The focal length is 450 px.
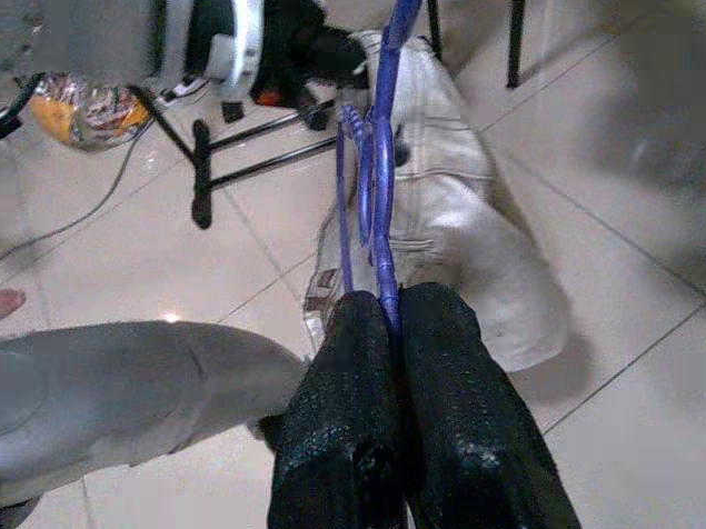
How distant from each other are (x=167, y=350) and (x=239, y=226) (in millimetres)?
847

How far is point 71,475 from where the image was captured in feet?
0.86

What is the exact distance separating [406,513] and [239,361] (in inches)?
13.44

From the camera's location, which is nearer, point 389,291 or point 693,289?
point 389,291

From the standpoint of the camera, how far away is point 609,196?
2.963 ft

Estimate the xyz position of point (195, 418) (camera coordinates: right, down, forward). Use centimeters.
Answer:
(-11.8, 11.5, 33.1)

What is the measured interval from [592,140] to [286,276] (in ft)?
2.42

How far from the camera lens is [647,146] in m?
0.93

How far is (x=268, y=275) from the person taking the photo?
103.4 centimetres

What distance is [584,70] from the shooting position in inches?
41.77

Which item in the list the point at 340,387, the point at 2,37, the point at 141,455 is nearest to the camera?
the point at 340,387

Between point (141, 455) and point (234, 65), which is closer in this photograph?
point (234, 65)

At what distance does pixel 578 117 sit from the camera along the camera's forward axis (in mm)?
1002

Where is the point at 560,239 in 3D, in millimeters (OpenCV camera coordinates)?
(413, -49, 885)

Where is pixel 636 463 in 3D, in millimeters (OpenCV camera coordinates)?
(434, 306, 682)

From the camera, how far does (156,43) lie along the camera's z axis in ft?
0.68

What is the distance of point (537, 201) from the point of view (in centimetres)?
93.6

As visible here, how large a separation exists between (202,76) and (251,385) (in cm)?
26.1

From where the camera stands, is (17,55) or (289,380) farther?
(289,380)

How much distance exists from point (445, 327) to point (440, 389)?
0.01m

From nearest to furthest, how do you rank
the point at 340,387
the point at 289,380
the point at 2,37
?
1. the point at 340,387
2. the point at 2,37
3. the point at 289,380

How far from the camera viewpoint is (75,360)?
0.27 meters
